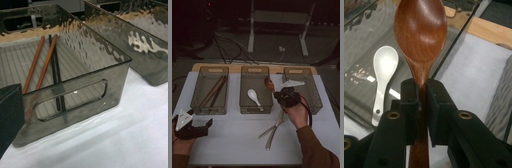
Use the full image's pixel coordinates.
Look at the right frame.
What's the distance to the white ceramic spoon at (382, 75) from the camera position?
approximately 23.8 centimetres
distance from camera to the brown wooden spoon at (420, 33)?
approximately 9.7 centimetres
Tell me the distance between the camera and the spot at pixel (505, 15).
approximately 141.1 centimetres
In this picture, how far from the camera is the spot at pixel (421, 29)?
approximately 9.7 centimetres
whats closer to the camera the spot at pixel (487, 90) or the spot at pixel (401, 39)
the spot at pixel (401, 39)
